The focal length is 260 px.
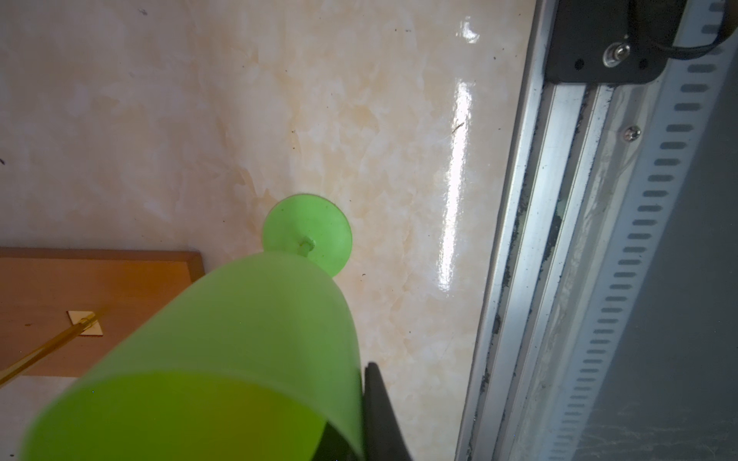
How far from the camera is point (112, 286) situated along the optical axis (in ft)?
0.72

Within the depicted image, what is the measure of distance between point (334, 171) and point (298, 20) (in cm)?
9.5

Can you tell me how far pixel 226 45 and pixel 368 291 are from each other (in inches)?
8.14

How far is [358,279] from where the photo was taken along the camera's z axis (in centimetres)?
23.3

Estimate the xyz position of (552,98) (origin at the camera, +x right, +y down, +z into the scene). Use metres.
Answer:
(0.137, -0.088, 0.182)

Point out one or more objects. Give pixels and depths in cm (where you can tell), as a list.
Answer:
- table (360,120): 19.0 cm
- green glass (246,339)

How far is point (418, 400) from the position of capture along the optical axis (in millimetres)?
278

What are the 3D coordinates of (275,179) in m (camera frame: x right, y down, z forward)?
(-0.067, -0.038, 0.206)

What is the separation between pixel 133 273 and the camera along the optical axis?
214 mm

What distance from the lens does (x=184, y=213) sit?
0.712ft

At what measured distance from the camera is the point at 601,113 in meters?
0.18

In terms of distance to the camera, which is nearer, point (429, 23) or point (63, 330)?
point (429, 23)

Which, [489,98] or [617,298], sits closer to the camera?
[489,98]

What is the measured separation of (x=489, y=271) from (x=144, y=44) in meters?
0.31

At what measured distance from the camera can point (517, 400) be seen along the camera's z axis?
0.27 metres

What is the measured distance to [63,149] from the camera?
7.99 inches

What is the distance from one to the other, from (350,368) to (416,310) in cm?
18.1

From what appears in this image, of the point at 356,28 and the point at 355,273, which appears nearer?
the point at 356,28
